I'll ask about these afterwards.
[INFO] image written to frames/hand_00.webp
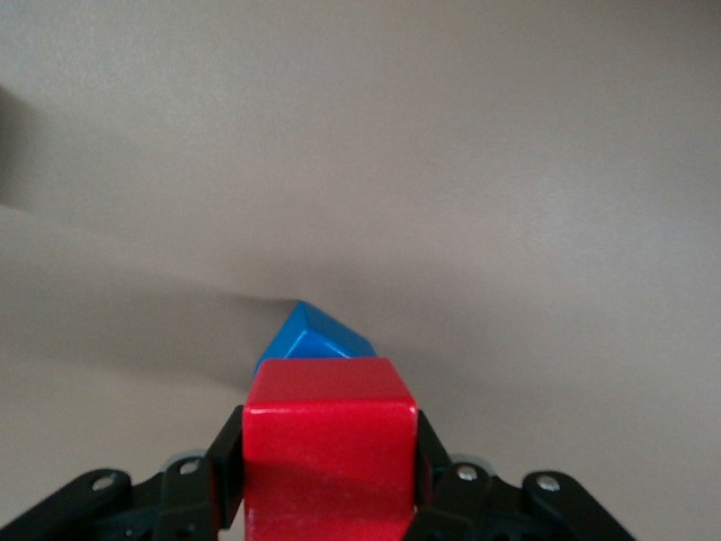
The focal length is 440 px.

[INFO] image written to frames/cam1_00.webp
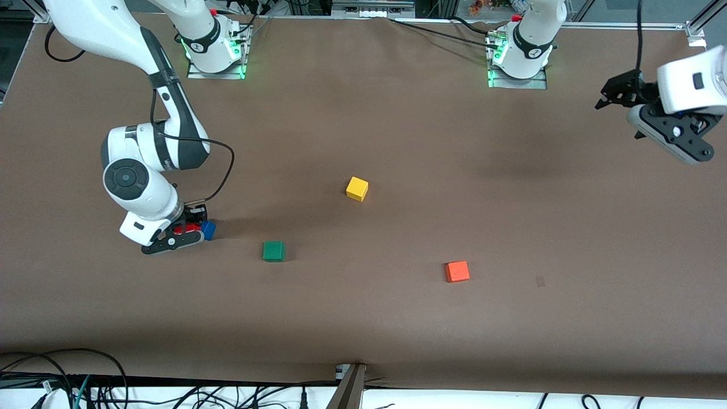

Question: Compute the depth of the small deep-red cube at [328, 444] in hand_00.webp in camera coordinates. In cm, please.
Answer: 12.5 centimeters

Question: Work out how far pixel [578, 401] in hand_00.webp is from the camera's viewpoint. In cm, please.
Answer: 29.5 centimeters

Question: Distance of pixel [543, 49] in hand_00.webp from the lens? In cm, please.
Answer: 24.5 centimeters

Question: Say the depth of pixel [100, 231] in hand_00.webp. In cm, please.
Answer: 22.4 centimeters

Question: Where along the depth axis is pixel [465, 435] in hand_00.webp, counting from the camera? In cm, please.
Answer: 28.5 centimeters

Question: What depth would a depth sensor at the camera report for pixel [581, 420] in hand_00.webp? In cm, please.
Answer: 29.9 centimeters

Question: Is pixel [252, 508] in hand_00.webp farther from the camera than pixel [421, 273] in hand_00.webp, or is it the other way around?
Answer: pixel [421, 273] in hand_00.webp

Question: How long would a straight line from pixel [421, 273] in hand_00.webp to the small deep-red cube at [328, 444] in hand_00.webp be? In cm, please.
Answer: 14.9 centimeters

